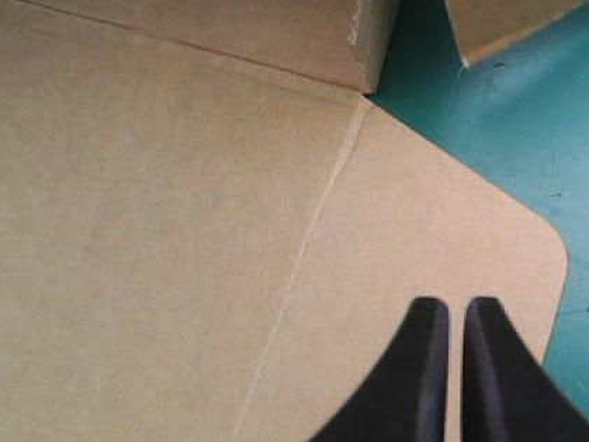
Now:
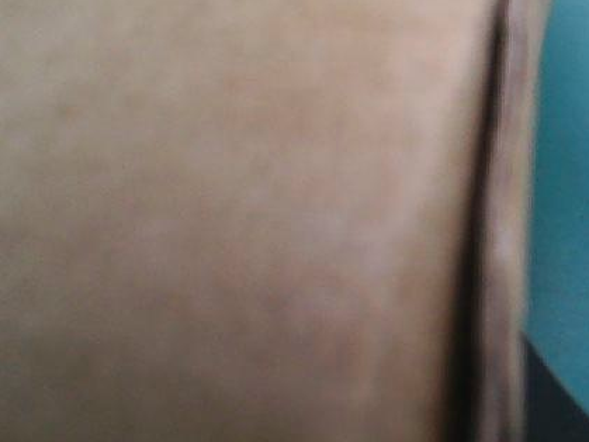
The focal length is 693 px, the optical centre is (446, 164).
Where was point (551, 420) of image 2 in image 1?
on the gripper
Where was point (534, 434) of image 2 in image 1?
on the gripper
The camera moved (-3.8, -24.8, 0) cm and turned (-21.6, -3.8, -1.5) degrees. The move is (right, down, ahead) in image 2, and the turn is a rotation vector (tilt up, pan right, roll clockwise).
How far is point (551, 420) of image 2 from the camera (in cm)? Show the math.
Match in image 1: it moves with the camera, so can't triangulate
Depth by eye ~ 8.1 cm
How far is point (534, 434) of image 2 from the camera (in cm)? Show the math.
Match in image 1: it moves with the camera, so can't triangulate
Depth by eye ~ 7.8 cm
